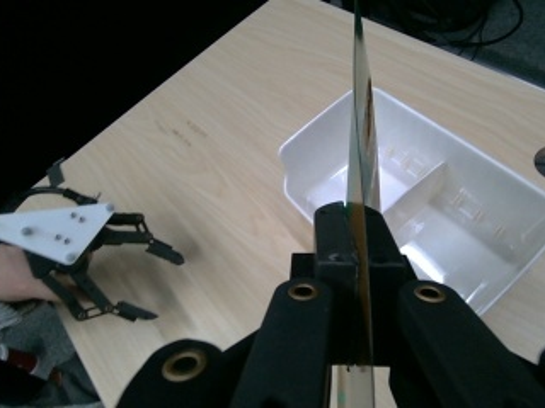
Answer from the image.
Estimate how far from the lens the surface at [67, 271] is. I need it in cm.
Depth: 36.0 centimeters.

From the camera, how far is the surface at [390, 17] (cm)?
Maybe 145.6 centimeters.

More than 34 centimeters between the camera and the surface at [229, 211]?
Yes.

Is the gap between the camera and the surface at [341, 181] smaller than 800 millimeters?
Yes.

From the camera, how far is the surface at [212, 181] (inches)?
I'd estimate 19.8 inches.

